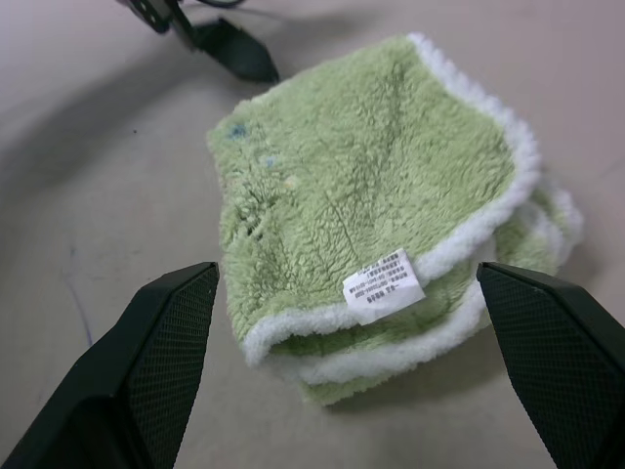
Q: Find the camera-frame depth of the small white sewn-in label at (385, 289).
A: 4.9 inches
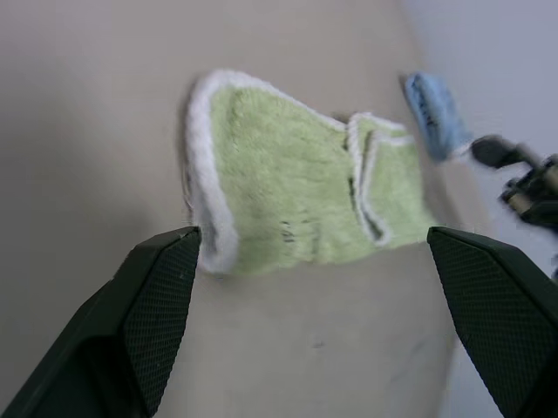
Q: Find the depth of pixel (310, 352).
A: 8.5 inches
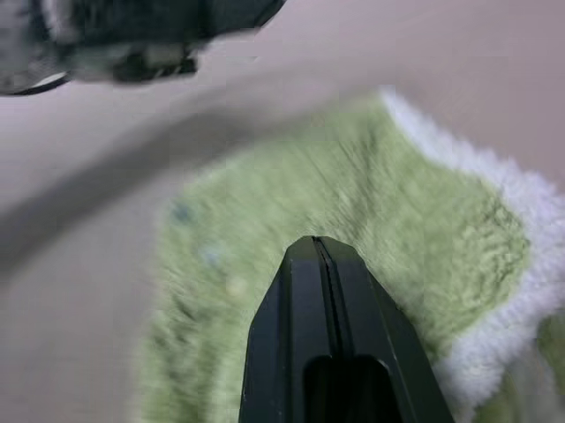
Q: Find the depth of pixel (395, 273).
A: 3.7 inches
